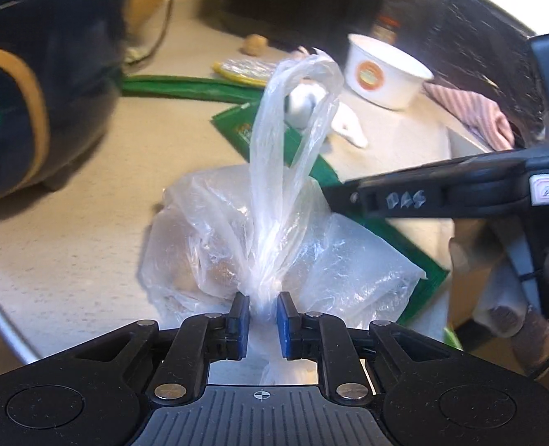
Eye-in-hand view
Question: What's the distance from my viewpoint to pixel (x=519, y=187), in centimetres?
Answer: 9.8 cm

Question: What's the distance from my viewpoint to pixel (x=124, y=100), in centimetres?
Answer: 28.6 cm

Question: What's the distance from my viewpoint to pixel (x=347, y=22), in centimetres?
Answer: 44.3 cm

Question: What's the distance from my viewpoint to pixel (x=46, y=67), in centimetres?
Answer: 10.7 cm

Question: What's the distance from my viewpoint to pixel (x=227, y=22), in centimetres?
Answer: 49.2 cm

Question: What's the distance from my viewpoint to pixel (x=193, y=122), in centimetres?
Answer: 28.2 cm

